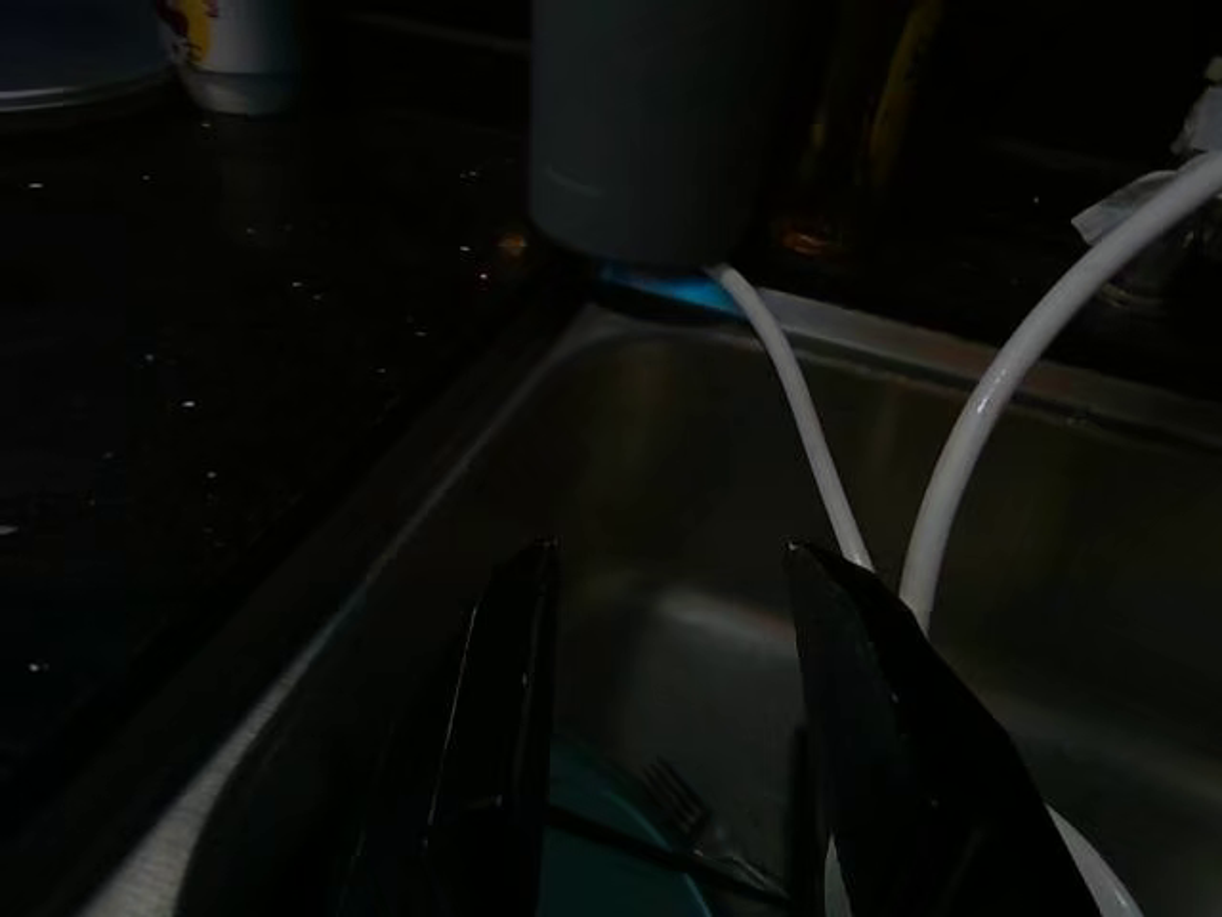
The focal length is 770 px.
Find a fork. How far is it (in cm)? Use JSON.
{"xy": [694, 820], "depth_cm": 40.0}
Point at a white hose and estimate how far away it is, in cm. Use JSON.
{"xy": [1198, 180], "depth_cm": 23.4}
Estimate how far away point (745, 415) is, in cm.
39.4
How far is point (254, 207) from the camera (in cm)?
36.1
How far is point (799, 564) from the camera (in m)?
0.109
